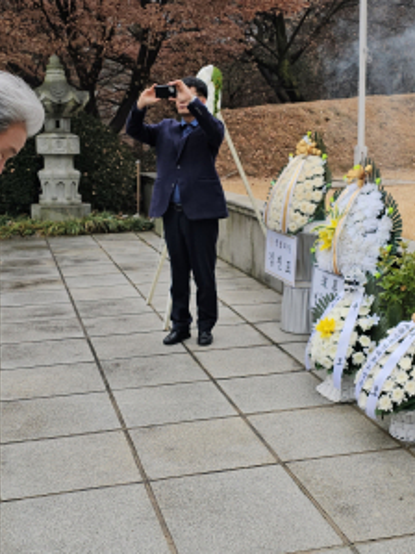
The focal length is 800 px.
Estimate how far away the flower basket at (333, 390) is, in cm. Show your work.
Edge pixels: (315, 388), (354, 396)
True size ≈ 21.0 cm
Apparent size = √((354 - 315)² + (396 - 388)²) = 40 px
Distance from the camera = focal length · true size / apparent size = 800 · 21.0 / 40 = 420.0 cm
